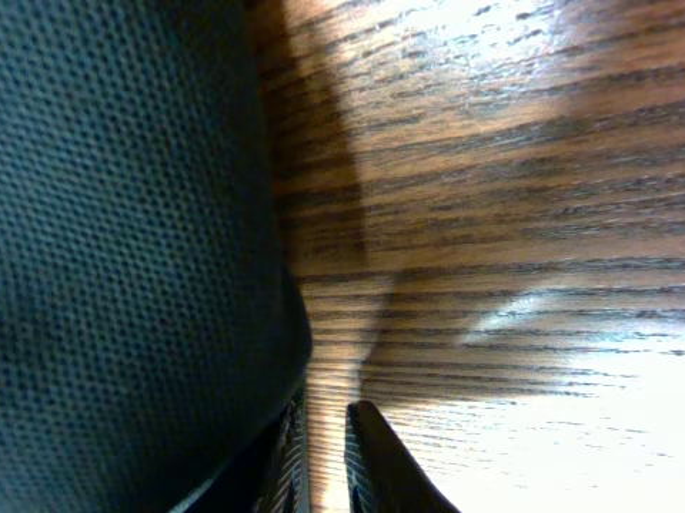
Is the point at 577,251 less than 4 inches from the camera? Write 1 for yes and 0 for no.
1
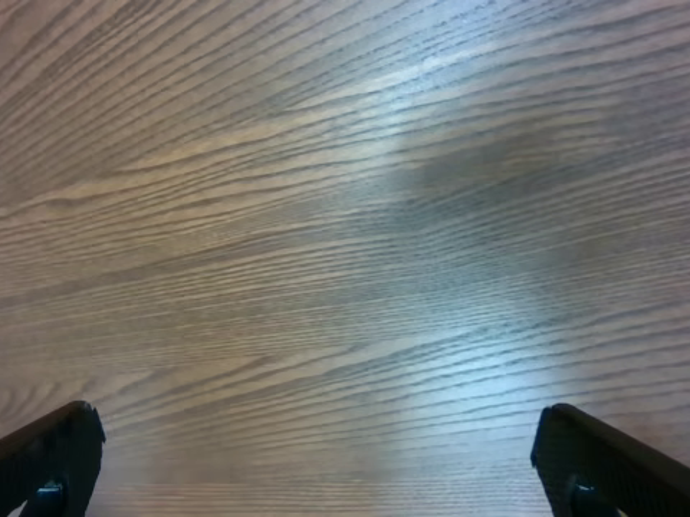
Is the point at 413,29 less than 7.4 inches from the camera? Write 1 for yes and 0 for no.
0
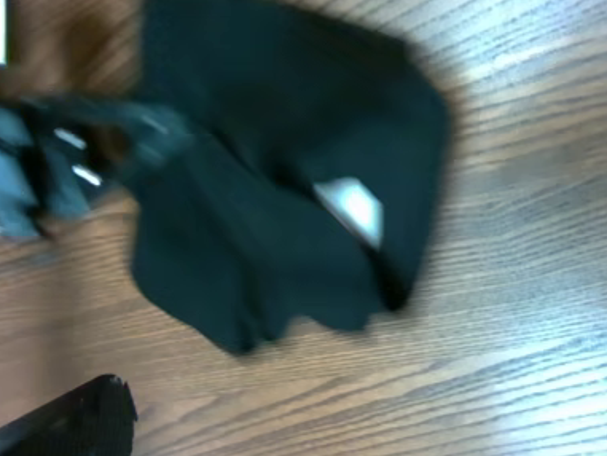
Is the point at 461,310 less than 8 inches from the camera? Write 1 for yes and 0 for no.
0
